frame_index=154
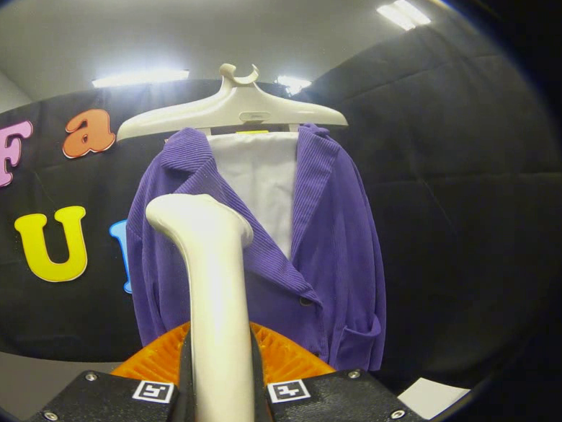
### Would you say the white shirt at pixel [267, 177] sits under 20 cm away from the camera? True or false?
false

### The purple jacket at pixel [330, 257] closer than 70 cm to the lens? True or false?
true

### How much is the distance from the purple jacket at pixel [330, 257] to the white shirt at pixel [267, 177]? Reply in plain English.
Estimated: 15.2 cm.

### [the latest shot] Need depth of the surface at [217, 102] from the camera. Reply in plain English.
Looks like 31.5 cm.

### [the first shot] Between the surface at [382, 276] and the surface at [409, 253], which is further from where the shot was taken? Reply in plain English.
The surface at [409, 253] is farther.

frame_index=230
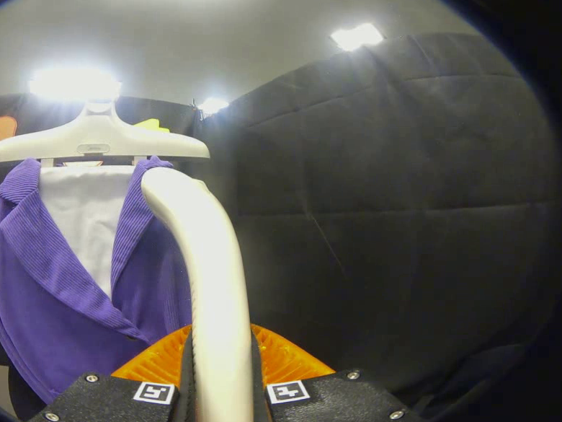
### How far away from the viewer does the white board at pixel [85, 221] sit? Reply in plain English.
About 21.8 cm.

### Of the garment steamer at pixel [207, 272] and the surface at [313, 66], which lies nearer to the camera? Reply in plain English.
The garment steamer at pixel [207, 272] is closer to the camera.

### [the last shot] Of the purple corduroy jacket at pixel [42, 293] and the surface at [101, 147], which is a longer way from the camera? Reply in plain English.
Looks like the surface at [101, 147].

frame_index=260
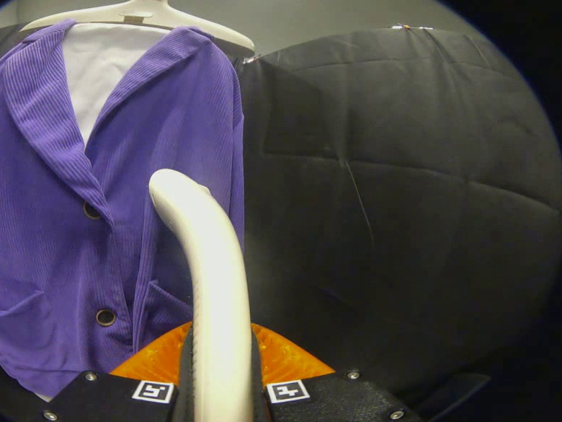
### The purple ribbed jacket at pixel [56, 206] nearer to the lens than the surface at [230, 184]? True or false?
true

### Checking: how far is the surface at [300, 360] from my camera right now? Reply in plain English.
8.2 cm, roughly.

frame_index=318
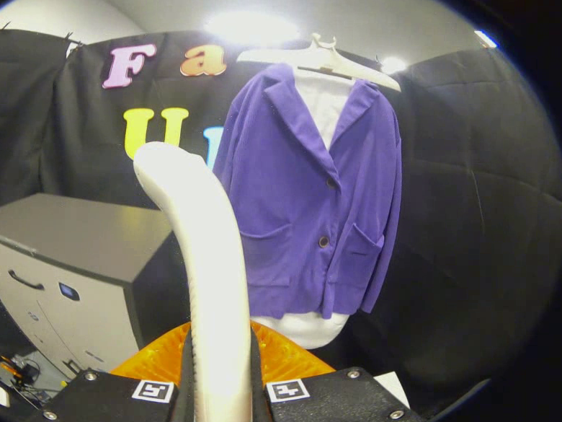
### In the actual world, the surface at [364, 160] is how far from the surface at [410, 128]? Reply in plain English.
Roughly 73.2 cm.

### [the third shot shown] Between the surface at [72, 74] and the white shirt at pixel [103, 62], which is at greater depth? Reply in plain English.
Farther: the white shirt at pixel [103, 62]

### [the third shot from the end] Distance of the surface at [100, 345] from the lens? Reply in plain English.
The depth is 18.2 cm.

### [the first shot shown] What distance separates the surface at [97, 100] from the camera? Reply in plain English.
Somewhere near 65.3 cm.

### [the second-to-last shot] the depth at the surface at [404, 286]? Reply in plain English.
44.6 cm from the camera.

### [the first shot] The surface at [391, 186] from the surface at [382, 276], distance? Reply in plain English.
Roughly 47.8 cm in a straight line.

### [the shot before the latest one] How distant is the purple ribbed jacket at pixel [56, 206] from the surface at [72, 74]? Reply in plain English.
I get 16.0 cm.

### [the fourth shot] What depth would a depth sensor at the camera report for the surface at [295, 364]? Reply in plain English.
Estimated at 8.5 cm.

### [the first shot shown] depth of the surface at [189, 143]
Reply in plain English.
Close to 26.4 cm.

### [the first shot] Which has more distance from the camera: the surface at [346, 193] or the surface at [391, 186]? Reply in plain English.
The surface at [391, 186], it's more distant.

